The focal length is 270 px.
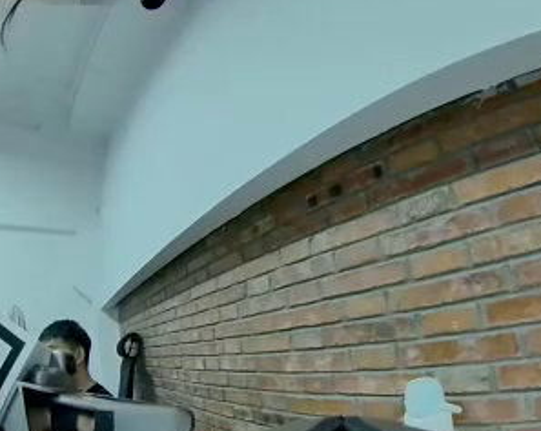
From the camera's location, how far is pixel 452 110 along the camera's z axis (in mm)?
480

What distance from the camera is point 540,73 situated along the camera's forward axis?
35.1 centimetres

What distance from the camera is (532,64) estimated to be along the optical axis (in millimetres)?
322

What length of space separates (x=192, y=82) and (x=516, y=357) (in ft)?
4.474

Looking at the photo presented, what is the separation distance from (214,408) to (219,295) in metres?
0.462

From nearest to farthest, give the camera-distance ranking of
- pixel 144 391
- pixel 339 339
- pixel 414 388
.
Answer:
pixel 414 388, pixel 339 339, pixel 144 391

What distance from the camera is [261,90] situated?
2.414 ft

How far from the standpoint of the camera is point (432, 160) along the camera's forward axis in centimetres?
49.4

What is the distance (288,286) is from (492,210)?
530mm

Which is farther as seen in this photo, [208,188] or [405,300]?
[208,188]

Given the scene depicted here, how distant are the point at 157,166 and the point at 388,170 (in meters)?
1.047

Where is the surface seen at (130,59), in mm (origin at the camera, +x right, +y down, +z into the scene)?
(-1080, -1176, 2005)

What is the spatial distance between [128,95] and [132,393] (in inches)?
87.68

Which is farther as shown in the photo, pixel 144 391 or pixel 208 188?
pixel 144 391

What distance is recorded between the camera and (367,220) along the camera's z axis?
0.584 metres

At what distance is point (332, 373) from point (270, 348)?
23.0 cm

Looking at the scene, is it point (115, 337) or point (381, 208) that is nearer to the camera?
point (381, 208)

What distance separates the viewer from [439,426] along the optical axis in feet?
0.934

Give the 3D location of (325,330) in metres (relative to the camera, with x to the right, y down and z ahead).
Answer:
(0.122, 0.272, 0.608)

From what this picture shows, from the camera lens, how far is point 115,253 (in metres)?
1.776

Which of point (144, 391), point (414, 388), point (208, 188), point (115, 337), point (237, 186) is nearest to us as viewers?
point (414, 388)

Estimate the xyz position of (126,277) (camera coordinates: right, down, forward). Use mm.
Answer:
(-807, 312, 1503)

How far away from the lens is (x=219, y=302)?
0.989 metres
